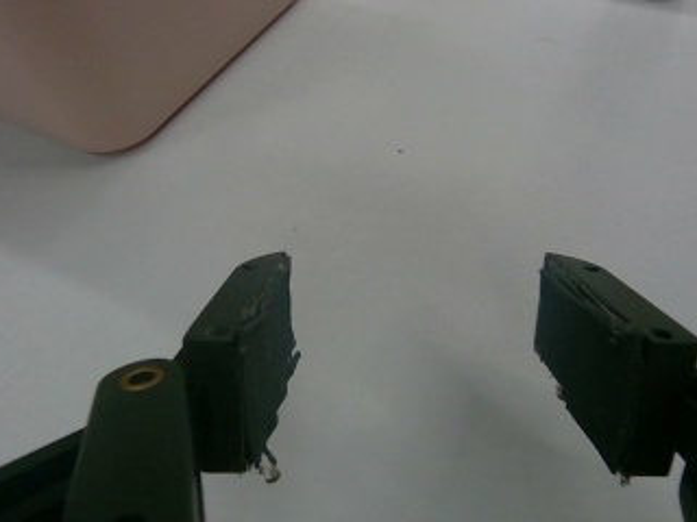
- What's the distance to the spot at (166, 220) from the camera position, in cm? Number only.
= 16.6
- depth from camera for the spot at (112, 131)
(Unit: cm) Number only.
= 17.2
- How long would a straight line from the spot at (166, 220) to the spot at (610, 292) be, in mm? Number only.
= 140
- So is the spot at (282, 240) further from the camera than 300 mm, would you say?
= no
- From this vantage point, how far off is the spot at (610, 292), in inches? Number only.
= 3.0
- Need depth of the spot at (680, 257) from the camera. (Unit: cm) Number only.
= 14.3
